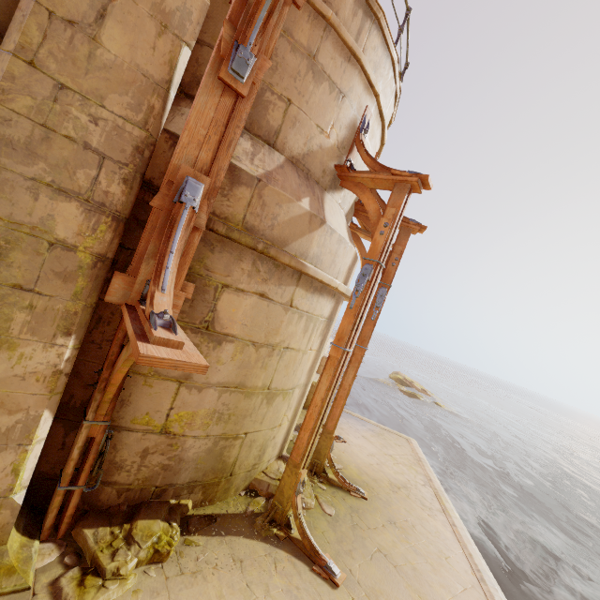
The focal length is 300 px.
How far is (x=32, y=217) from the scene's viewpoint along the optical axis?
231 cm

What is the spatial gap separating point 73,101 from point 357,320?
139 inches

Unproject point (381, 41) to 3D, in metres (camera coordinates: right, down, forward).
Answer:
(1.19, -3.79, 4.40)

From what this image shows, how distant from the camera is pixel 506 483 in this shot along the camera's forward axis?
16.6 m

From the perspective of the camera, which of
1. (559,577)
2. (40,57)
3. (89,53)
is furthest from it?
(559,577)

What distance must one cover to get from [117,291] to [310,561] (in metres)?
3.81

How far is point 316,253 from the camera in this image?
4.03 m

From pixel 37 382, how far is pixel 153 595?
2.12 m

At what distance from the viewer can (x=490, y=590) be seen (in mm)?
4254

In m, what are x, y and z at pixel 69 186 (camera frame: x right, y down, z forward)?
(-1.86, -0.92, 2.42)

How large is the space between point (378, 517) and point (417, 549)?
67 cm

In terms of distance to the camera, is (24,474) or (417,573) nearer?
(24,474)

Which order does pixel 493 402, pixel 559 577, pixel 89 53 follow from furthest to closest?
pixel 493 402
pixel 559 577
pixel 89 53

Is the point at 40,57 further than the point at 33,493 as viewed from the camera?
No

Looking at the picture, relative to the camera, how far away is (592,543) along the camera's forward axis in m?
13.2

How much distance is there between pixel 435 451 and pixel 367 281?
17564 mm

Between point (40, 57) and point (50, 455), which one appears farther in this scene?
point (50, 455)

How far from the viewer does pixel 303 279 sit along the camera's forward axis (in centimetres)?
398

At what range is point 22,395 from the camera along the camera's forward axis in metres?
2.38

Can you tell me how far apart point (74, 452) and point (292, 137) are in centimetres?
414

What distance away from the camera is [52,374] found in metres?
2.48

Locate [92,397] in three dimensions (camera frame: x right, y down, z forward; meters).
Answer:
(-1.96, 0.92, 2.83)

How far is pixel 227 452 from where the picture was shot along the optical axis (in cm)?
386
